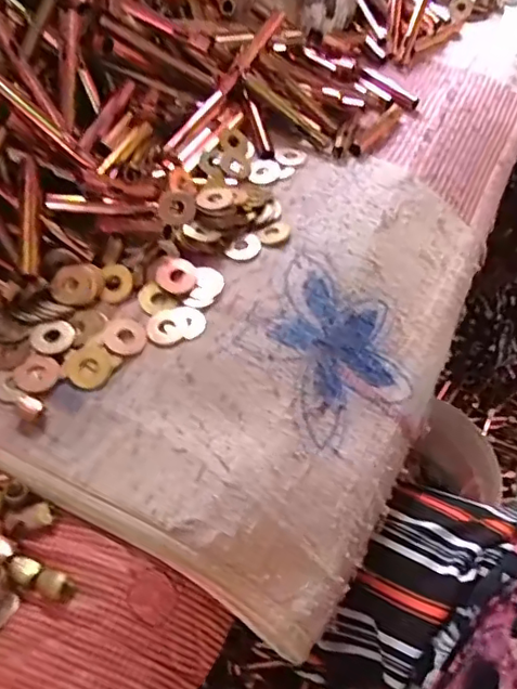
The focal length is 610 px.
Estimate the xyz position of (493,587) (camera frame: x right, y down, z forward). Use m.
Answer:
(0.143, 0.148, 0.358)

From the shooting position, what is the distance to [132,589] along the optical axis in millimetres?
287

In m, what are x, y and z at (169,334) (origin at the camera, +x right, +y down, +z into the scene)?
(-0.054, -0.006, 0.374)

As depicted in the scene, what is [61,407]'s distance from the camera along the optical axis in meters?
0.347

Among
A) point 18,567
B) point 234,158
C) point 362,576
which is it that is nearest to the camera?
point 18,567

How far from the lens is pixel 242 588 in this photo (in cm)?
30.4

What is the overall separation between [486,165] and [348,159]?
14.7 cm

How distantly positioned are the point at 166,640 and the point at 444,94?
1.680 feet

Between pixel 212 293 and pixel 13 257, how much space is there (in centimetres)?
12.8

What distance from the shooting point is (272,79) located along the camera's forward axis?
1.634ft

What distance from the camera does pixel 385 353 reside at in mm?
401

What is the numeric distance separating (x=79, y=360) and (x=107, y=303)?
45 millimetres

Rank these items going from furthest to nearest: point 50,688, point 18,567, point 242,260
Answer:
1. point 242,260
2. point 18,567
3. point 50,688

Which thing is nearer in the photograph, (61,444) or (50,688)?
(50,688)

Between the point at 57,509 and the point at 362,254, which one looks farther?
the point at 362,254

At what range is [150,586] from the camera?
0.948ft

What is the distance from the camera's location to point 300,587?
1.038ft

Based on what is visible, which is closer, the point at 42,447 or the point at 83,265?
the point at 42,447

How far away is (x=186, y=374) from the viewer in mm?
359

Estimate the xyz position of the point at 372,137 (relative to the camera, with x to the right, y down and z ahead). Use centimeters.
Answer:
(9.4, -17.0, 50.8)

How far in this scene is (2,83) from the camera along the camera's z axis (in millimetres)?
376

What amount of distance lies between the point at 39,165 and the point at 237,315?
0.166 meters

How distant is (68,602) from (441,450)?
1.938 feet
